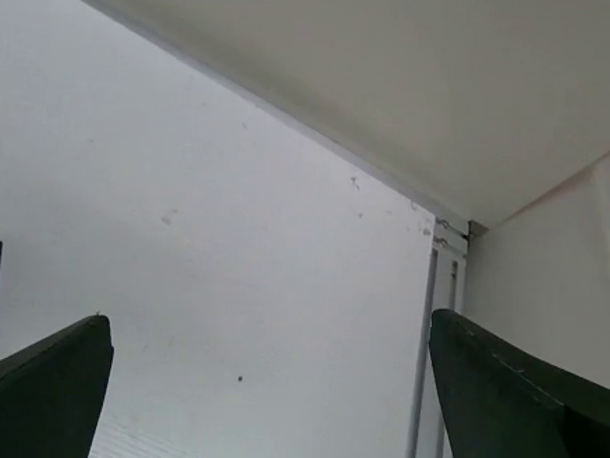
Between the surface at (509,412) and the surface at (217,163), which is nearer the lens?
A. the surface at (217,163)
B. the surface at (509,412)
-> B. the surface at (509,412)
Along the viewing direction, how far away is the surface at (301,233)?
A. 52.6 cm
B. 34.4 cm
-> A. 52.6 cm
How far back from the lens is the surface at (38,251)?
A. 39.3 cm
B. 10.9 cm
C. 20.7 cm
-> A. 39.3 cm
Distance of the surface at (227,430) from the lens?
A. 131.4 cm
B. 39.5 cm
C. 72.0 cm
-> B. 39.5 cm
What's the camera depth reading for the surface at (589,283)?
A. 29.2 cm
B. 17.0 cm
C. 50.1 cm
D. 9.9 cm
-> C. 50.1 cm
